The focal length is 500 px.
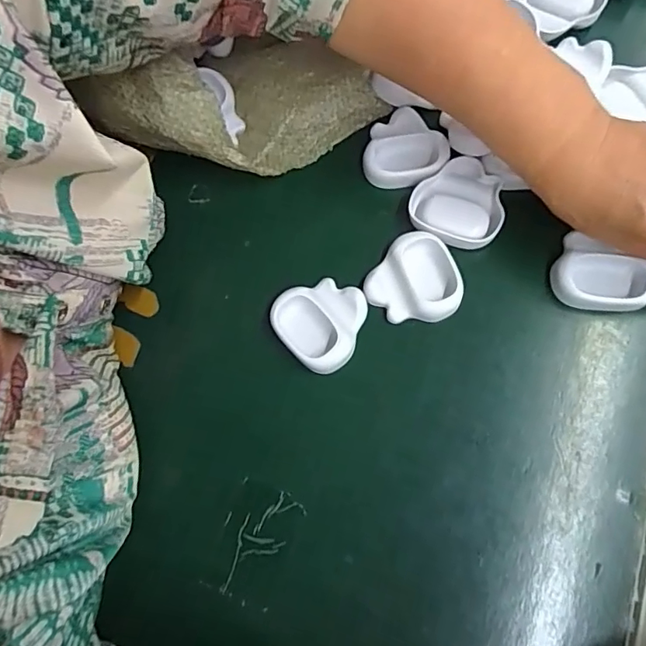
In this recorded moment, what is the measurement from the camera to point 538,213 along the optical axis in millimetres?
354

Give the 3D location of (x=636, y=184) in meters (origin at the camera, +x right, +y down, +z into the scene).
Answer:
(0.170, -0.075, 0.273)

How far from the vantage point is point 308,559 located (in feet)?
1.015

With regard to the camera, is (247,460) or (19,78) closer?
(19,78)

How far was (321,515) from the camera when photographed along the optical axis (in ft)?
1.032

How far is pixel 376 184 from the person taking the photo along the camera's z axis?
37.6cm

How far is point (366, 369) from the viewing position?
34.2cm

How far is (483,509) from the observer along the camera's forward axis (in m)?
0.306

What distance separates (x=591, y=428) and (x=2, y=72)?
0.351 metres

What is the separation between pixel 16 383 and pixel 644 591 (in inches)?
13.74

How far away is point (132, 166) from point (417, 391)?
229 mm

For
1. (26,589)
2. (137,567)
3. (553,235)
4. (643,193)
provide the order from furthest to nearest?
(553,235) > (137,567) > (643,193) > (26,589)

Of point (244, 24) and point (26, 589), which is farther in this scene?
point (244, 24)

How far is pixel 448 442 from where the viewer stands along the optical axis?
320 mm

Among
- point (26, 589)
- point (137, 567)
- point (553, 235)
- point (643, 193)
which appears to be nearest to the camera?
point (26, 589)

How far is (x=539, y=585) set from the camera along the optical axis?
11.40 inches

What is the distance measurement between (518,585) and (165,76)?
0.385m

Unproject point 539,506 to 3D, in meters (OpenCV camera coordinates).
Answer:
(0.130, 0.110, 0.302)

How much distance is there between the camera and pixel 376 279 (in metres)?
0.346

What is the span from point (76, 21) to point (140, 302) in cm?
18.4

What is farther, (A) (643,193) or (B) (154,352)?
(B) (154,352)

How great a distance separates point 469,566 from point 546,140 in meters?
0.249

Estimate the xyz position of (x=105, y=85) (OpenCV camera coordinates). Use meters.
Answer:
(-0.144, -0.158, 0.333)
